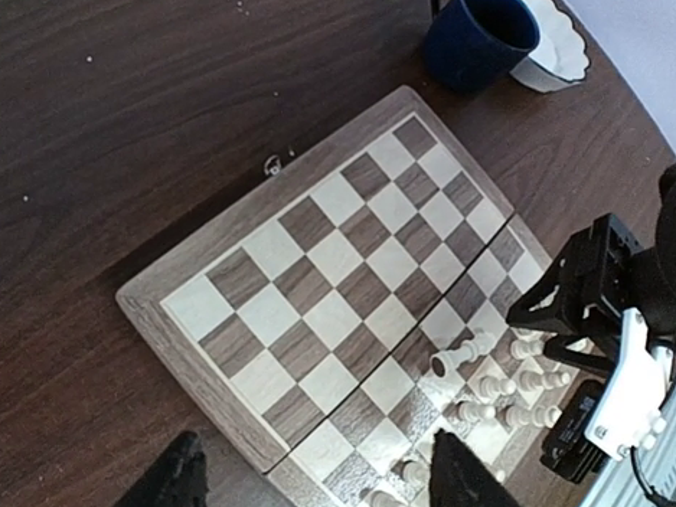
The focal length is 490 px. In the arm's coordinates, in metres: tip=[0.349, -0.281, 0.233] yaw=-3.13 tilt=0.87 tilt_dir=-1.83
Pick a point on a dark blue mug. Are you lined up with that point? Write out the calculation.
Dark blue mug: pixel (482, 33)
Where the gripper would land if it went straight down: (220, 420)
Error right in the picture ≈ 0.183 m
Error up in the picture ≈ 0.292 m
Picture right, in the arm's axes = (cos(yaw), sin(yaw)) = (cos(-3.13), sin(-3.13)) = (-1.000, -0.012)
Picture up, in the arm's axes = (-sin(yaw), cos(yaw)) = (0.012, -1.000)
Move = error right × picture right + error up × picture up = 0.183 × (-1.000, -0.012) + 0.292 × (0.012, -1.000) = (-0.179, -0.294) m
New position = tip + move = (0.349, -0.281) + (-0.179, -0.294) = (0.170, -0.575) m
Length of the move = √((-0.179)² + (-0.294)²) = 0.344 m
Lined up (within 0.02 m)? 0.344 ≥ 0.02, so no
